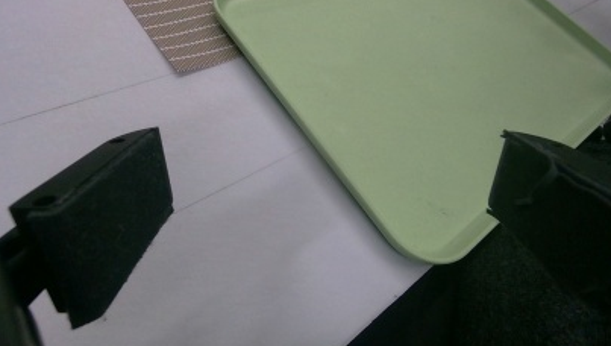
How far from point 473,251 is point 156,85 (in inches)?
9.19

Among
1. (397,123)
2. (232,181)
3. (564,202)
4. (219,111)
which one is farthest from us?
(397,123)

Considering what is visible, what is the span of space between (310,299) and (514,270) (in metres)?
0.14

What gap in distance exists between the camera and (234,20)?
25.8 cm

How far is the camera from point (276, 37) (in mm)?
260

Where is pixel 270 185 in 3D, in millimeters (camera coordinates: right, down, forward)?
(-21, 8, 199)

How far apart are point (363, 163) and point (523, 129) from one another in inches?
6.36

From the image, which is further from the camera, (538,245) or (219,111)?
(219,111)

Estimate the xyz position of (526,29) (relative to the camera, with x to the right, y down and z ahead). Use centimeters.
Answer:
(24.8, -16.0, 36.2)

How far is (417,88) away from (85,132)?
0.24m

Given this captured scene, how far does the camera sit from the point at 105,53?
0.22m

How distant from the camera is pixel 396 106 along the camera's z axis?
25.5 centimetres

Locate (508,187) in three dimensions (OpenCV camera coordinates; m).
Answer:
(0.050, 0.004, 0.080)

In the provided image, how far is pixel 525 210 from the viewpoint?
75 mm

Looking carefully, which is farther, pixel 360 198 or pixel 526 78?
pixel 526 78

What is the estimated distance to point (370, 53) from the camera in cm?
27.8

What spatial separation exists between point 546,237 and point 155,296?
15.6 centimetres

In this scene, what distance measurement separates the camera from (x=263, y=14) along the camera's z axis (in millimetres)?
269

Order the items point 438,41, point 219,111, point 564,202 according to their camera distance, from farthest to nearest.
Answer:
point 438,41 > point 219,111 > point 564,202

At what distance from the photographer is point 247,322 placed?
6.28 inches

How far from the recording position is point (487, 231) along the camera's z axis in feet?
0.68
